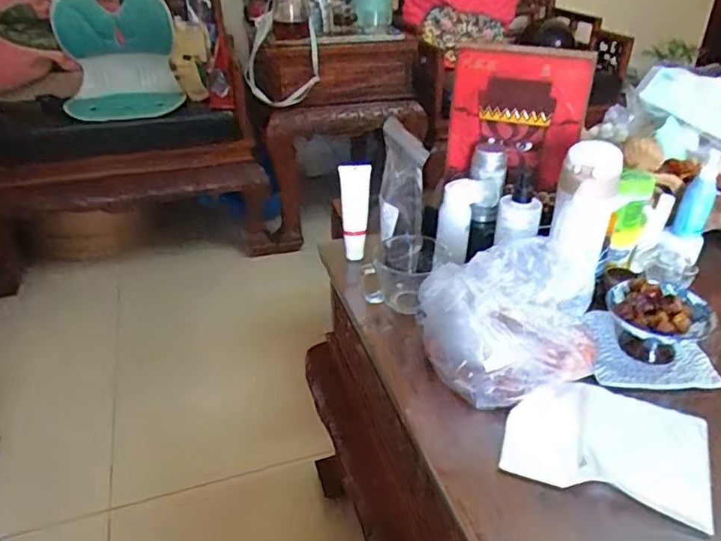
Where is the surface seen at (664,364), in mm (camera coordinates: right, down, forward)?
(362, 112, 667)

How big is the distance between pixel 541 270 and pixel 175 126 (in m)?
1.55

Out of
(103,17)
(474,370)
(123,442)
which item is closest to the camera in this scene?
(474,370)

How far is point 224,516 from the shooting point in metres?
1.25

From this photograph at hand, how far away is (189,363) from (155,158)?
2.366 ft

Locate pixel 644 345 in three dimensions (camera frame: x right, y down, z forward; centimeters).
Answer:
(33.7, 8.9, 66.5)

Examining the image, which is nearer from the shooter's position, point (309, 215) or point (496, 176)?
point (496, 176)

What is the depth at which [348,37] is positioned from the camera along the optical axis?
1.78 m

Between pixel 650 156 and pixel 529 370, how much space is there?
1.362 feet

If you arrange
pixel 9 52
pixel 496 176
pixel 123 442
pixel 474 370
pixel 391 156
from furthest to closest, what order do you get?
1. pixel 9 52
2. pixel 123 442
3. pixel 391 156
4. pixel 496 176
5. pixel 474 370

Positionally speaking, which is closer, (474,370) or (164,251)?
(474,370)

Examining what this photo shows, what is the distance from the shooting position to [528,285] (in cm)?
62.7

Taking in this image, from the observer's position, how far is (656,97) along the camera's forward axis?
2.688ft

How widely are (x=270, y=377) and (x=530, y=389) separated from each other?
0.96 m

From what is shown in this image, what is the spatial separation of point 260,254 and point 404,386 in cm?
147.3

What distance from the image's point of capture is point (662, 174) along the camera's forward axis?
0.82 meters

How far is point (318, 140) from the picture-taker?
215.6 centimetres

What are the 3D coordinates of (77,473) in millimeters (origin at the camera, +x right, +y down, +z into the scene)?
(-758, 545, 1542)

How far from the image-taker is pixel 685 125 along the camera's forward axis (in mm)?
849

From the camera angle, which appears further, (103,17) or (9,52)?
(103,17)

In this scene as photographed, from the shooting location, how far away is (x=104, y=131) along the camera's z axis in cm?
185.9

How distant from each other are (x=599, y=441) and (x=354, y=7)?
58.01 inches

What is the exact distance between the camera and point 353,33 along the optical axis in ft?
5.84
